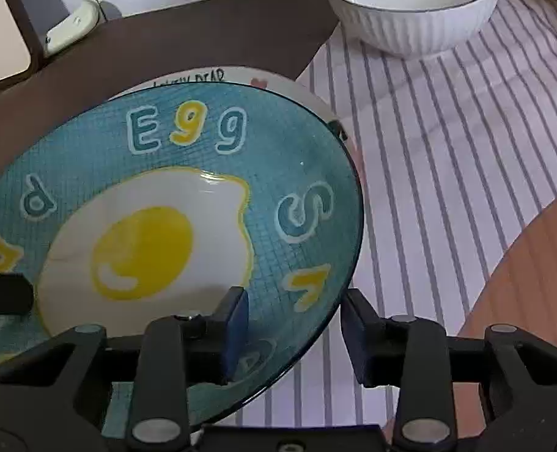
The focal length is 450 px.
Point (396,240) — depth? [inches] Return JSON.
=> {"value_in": 8.5}
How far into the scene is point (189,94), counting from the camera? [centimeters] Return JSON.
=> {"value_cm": 21.5}
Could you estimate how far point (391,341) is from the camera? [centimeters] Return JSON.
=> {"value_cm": 9.8}
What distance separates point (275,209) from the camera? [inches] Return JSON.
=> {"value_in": 7.4}
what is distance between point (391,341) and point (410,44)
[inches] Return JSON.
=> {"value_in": 8.4}
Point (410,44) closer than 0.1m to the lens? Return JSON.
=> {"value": false}
